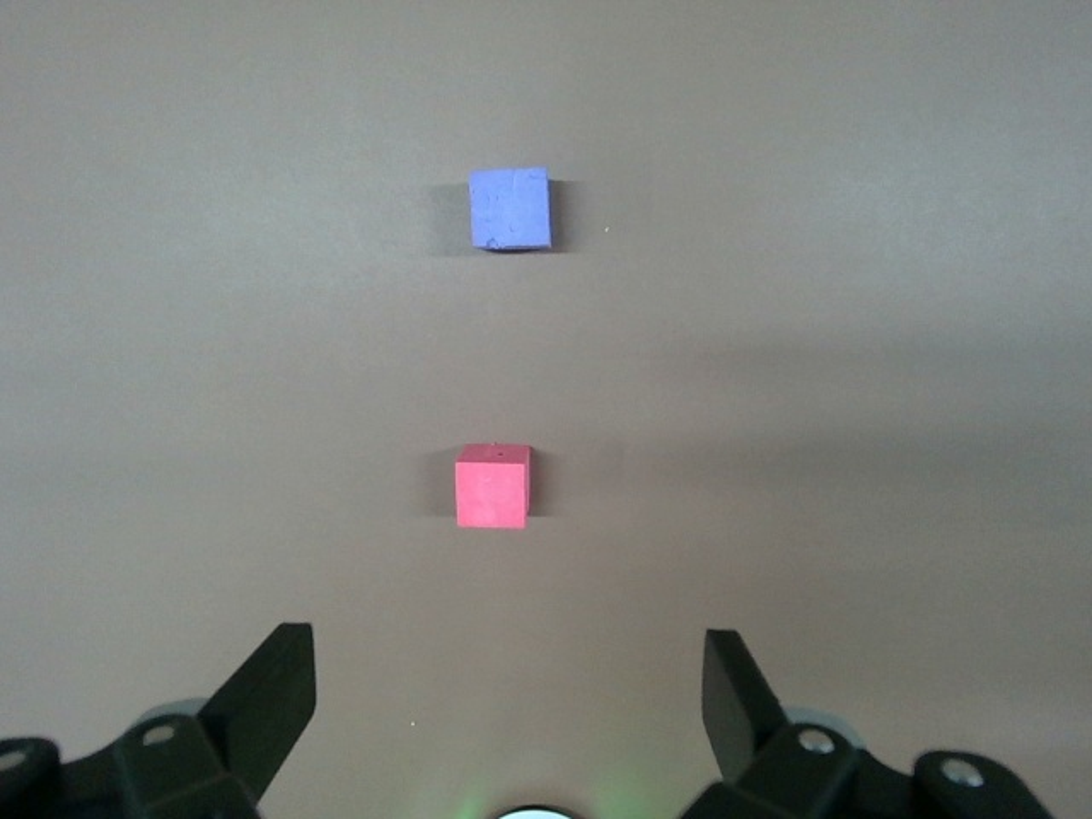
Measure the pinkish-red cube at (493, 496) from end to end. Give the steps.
Real span ~ 7.5 cm
Opposite edges: (493, 444), (493, 528)
Span in pixels = 528 - 444 = 84 px
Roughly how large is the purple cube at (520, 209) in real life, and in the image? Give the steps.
Real span ~ 6.3 cm
Opposite edges: (469, 212), (549, 208)
Span in pixels = sqrt((549 - 469)**2 + (212 - 208)**2) = 80 px
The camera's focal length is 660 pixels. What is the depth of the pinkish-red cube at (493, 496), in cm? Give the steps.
Distance from the camera = focal length * real span / span in pixels = 660 * 7.5 / 84 = 58.9 cm
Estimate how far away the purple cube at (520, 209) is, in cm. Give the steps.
Distance from the camera = focal length * real span / span in pixels = 660 * 6.3 / 80 = 52.0 cm
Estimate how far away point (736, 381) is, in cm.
59.9
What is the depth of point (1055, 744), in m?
0.666
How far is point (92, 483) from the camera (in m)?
0.638
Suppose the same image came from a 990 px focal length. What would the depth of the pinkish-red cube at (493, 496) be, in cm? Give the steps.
Distance from the camera = focal length * real span / span in pixels = 990 * 7.5 / 84 = 88.4 cm
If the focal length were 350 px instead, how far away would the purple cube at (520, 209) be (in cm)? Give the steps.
Distance from the camera = focal length * real span / span in pixels = 350 * 6.3 / 80 = 27.6 cm
